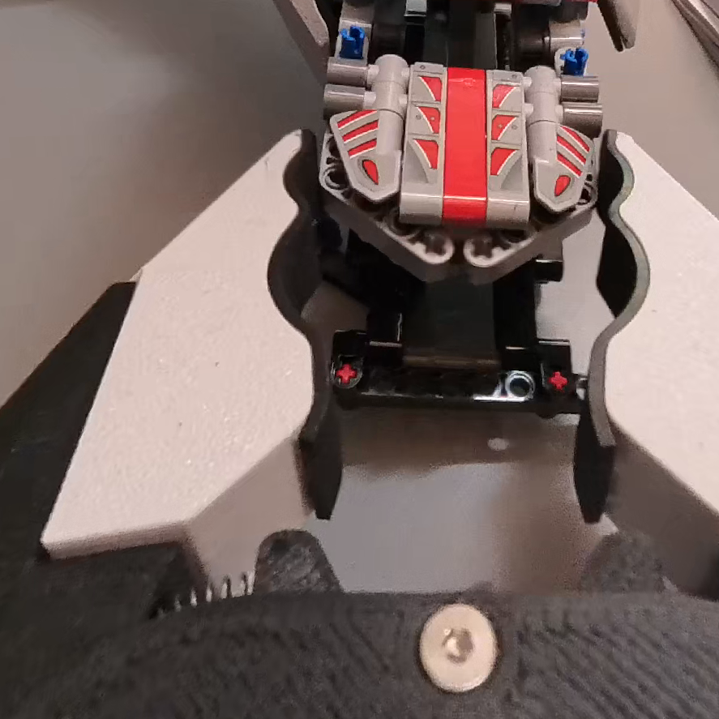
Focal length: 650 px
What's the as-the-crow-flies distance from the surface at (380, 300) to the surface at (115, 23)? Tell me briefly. The distance is about 19.6 centimeters.
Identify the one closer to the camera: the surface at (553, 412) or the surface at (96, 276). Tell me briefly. The surface at (553, 412), by the look of it.
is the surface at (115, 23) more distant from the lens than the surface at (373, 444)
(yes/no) Yes.
